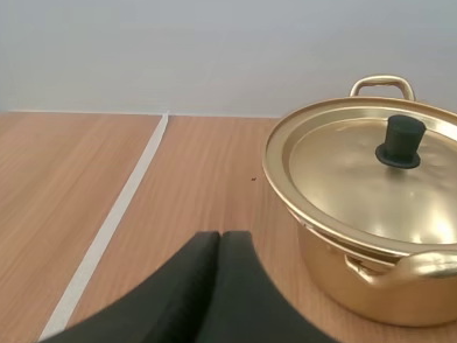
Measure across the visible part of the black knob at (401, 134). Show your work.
True size ≈ 3.2 cm
Endpoints: (396, 167), (404, 116)
Size in the image = √((404 − 396)² + (167 − 116)²) = 52 px
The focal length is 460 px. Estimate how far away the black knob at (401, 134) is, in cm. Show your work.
Depth = focal length × true size / size in the image = 460 × 3.2 / 52 = 28.3 cm
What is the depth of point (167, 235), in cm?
33.7
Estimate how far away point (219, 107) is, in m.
0.495
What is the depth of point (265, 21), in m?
0.441
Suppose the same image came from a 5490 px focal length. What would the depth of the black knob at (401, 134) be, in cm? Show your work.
Depth = focal length × true size / size in the image = 5490 × 3.2 / 52 = 337.8 cm
